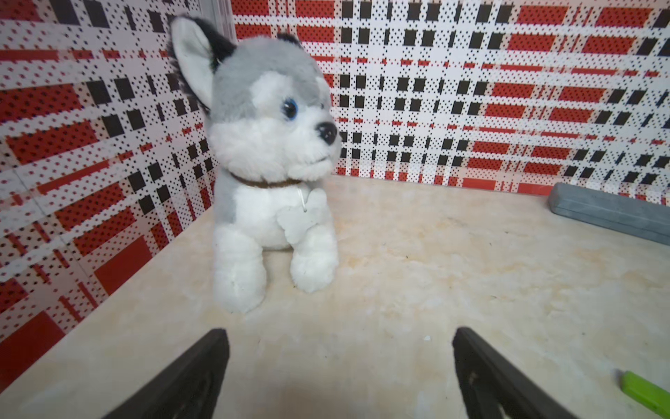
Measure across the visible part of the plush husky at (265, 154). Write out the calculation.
True size ~ 9.9 cm
Edges: (218, 163), (341, 141)
Size in the image = sqrt((341 - 218)**2 + (163 - 141)**2) = 125 px
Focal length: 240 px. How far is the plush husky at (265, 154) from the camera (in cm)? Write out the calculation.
Depth = focal length * true size / size in the image = 240 * 9.9 / 125 = 19.0 cm
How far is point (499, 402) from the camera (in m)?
0.068
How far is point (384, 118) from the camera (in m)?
0.482
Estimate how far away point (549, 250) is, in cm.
32.8
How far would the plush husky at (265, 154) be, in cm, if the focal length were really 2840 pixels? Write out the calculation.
Depth = focal length * true size / size in the image = 2840 * 9.9 / 125 = 224.9 cm
